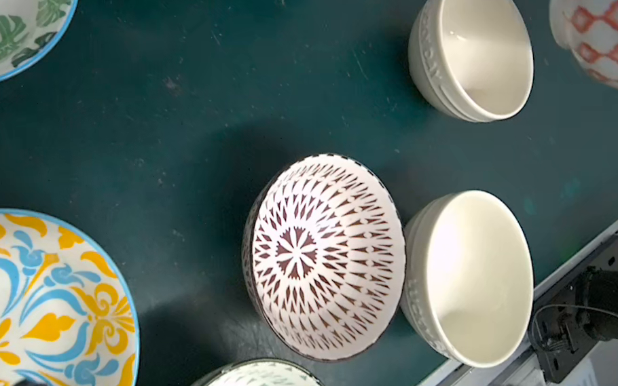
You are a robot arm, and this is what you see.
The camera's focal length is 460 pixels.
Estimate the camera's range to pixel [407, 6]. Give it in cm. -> 41.1 centimeters
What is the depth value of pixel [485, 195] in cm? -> 34.5 centimeters
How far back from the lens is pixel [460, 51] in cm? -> 40.1 centimeters
